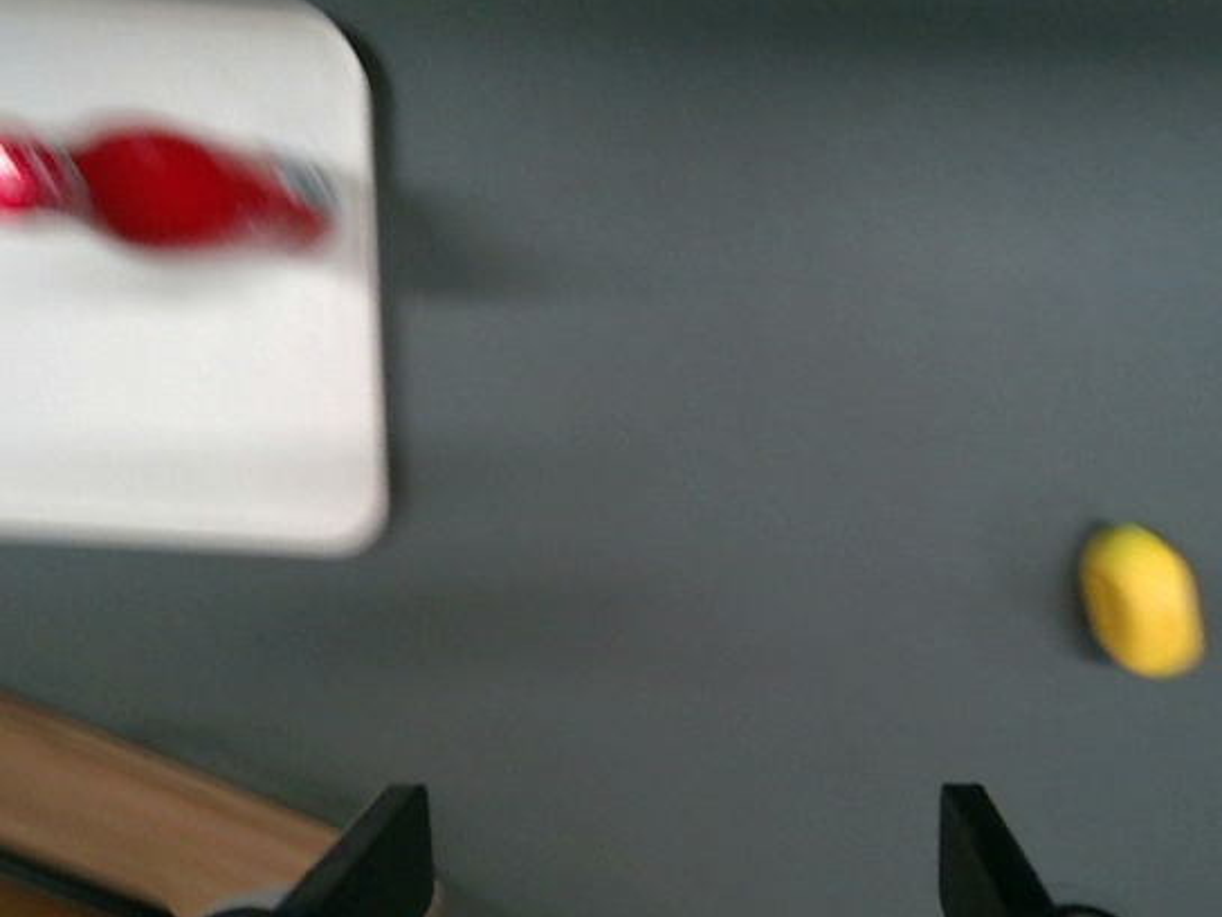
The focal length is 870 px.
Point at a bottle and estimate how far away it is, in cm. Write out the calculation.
Location: (158, 187)
Edge pixels: (167, 129), (167, 248)
Size in pixels = 248 − 129 = 119 px
Physical size ≈ 4.2 cm
Distance = focal length × physical size / size in pixels = 870 × 4.2 / 119 = 30.7 cm
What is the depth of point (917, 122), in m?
0.425
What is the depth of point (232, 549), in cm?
47.5
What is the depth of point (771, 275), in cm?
44.3
